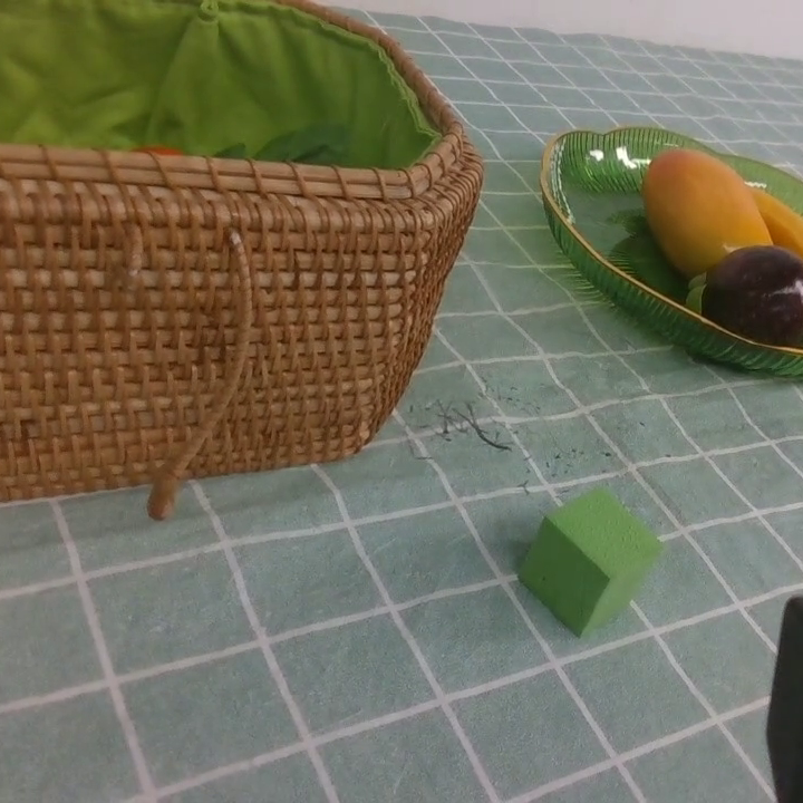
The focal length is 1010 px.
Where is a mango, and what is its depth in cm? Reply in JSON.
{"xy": [698, 204], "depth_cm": 57.7}
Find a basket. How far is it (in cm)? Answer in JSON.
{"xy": [64, 319], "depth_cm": 29.6}
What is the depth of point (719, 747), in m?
0.357
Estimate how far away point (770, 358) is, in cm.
51.1
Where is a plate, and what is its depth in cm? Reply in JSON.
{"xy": [595, 163], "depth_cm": 65.3}
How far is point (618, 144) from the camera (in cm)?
66.6
